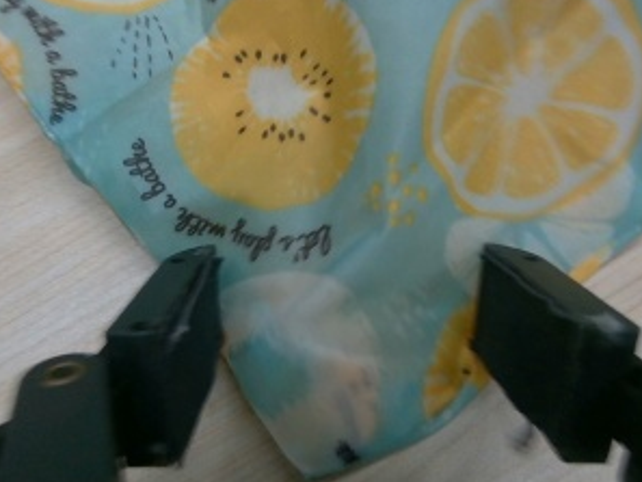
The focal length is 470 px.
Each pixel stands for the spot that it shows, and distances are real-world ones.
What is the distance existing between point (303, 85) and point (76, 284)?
73mm

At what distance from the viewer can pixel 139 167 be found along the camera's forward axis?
0.321 ft

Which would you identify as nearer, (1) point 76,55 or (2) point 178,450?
(2) point 178,450

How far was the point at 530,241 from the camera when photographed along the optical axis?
0.317ft

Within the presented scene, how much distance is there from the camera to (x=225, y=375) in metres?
0.094

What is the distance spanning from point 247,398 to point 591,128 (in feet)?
0.303

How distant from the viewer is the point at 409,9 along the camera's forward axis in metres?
0.112

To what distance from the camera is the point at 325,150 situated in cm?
9.9

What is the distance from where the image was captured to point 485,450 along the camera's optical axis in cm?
10.6

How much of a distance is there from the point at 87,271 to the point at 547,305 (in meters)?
0.102

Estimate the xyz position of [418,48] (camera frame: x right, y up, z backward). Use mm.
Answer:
(23, 46, -112)

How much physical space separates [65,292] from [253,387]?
0.056 metres

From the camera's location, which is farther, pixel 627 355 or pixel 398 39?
pixel 398 39

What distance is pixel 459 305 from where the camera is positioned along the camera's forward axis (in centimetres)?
9.4

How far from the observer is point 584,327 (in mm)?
65

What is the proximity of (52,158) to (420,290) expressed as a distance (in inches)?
3.90

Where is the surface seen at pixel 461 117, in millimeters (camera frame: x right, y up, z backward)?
(29, 26, -99)

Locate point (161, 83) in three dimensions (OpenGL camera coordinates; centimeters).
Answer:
(-3.4, 3.4, -10.0)

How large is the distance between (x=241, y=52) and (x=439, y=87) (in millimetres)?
44

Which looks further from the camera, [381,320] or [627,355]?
[381,320]

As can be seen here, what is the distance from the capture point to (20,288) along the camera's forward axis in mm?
113
